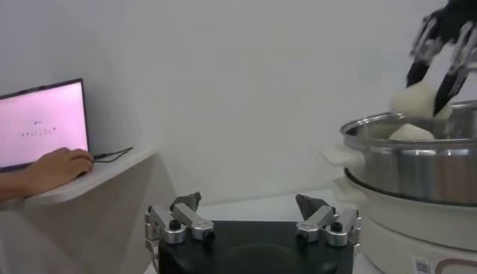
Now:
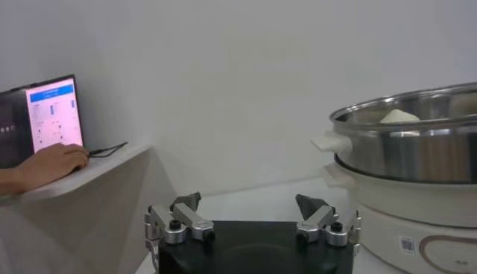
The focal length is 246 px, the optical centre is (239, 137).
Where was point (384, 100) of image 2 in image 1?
[396, 114]
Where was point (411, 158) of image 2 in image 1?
[427, 178]
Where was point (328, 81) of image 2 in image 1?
[336, 91]
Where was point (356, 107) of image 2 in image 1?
[367, 120]
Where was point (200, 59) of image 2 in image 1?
[207, 66]
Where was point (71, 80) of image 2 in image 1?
[78, 84]
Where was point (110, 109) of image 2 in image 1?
[116, 113]
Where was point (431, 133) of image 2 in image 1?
[449, 153]
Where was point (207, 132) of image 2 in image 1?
[213, 139]
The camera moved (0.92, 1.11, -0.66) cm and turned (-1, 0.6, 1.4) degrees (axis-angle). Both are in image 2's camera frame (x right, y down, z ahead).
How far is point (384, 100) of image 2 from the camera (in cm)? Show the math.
Match in image 1: (396, 114)
Lens distortion: small
Without the rotation = (396, 114) rotated by (1, -0.6, -1.4) degrees = (392, 106)
Parallax in x = 392 − 384 = 8 px, too small to triangulate
Estimated depth ≈ 48.1 cm
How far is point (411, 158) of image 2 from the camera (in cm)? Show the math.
Match in image 1: (427, 178)
Lens distortion: small
Without the rotation = (427, 178) rotated by (1, -0.6, -1.4) degrees = (423, 169)
Parallax in x = 423 − 411 = 12 px
Pixels from centre = 423 − 239 = 184 px
Depth = (focal length × move right − pixels from centre × move ahead) ÷ parallax = (246 × 0.92 − 184 × (-0.66)) ÷ 12 = (226.32 − (-121.44)) ÷ 12 = 347.76 ÷ 12 = 29.0 cm
